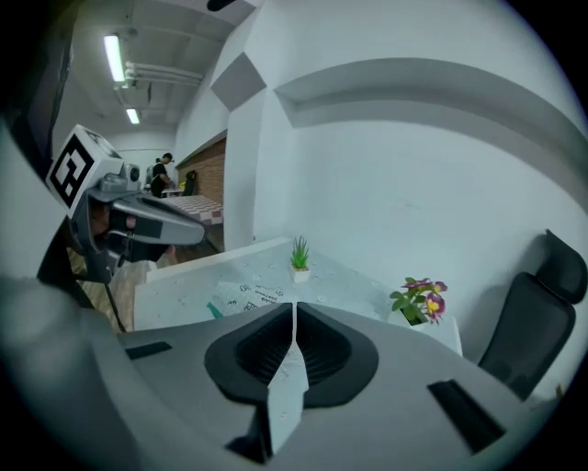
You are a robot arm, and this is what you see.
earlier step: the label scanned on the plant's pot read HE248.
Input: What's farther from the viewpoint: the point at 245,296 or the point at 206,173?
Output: The point at 206,173.
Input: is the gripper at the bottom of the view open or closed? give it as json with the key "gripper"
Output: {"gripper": "closed"}
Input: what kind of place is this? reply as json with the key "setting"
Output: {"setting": "indoor room with white walls"}
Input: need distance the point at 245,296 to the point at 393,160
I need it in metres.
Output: 0.586 m.
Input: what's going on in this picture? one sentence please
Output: a wide-angle view past a gray gripper shows a white table with a small green potted plant and some flowers, with another gripper device on the left and a person in the background.
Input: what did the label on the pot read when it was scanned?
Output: it read HE248.
